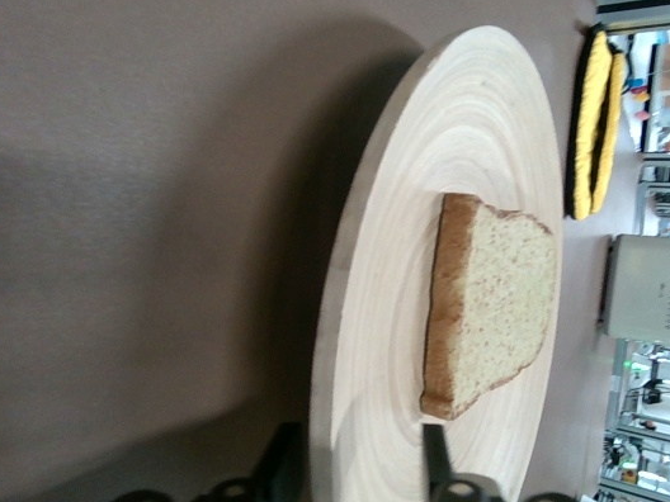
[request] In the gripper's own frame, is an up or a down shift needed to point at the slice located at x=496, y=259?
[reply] Up.
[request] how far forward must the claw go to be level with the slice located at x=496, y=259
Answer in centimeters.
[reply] Around 11.6 centimeters.
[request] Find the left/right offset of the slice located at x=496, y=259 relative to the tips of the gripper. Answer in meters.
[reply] 0.068 meters right.
